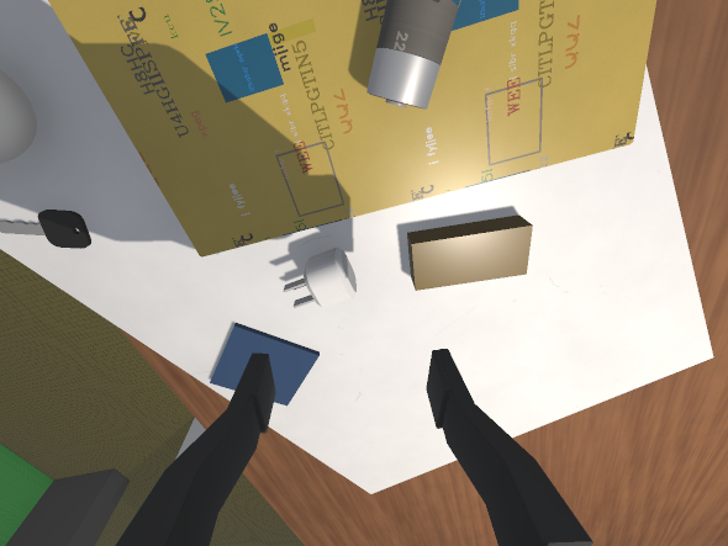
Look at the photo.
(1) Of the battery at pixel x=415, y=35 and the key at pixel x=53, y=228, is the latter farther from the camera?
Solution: Yes
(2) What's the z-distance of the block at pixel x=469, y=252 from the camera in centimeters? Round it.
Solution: 19 cm
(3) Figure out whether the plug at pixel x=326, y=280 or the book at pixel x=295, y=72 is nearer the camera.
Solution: The book
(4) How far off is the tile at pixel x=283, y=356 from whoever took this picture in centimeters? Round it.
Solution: 24 cm
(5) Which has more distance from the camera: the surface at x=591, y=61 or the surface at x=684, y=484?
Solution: The surface at x=684, y=484
